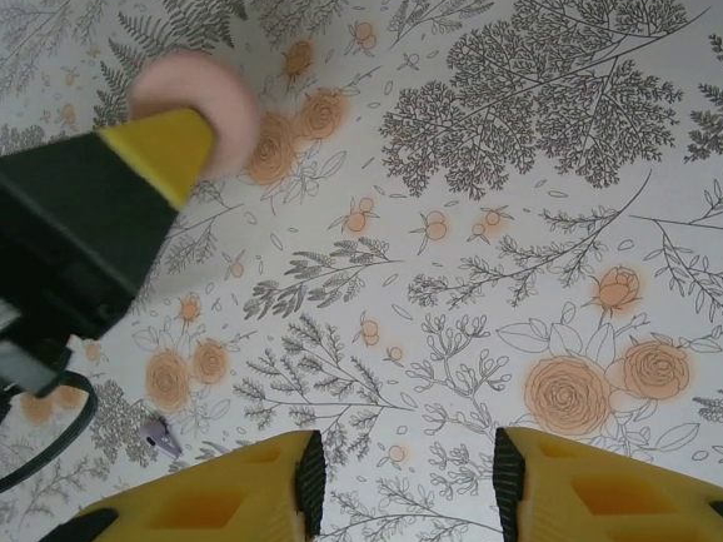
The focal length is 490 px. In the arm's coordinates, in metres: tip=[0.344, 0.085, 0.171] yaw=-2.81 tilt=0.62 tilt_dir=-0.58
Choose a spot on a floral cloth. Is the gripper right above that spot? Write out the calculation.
Floral cloth: at (513, 208)
Where the gripper would land: (537, 348)
Gap right in the image: about -0.009 m
Gap up in the image: about 0.069 m
Image right, in the arm's axes = (cos(yaw), sin(yaw)) = (cos(-2.81), sin(-2.81)) = (-0.946, -0.326)
Image up, in the arm's axes = (-sin(yaw), cos(yaw)) = (0.326, -0.946)
Move = gap right * image right + gap up * image up = -0.009 * (-0.946, -0.326) + 0.069 * (0.326, -0.946) = (0.031, -0.062) m
Goal = tip + move = (0.344, 0.085) + (0.031, -0.062) = (0.375, 0.023) m
Distance to move = sqrt(0.031^2 + (-0.062)^2) = 0.069 m
Lined up (within 0.02 m)? 0.069 >= 0.02, so no
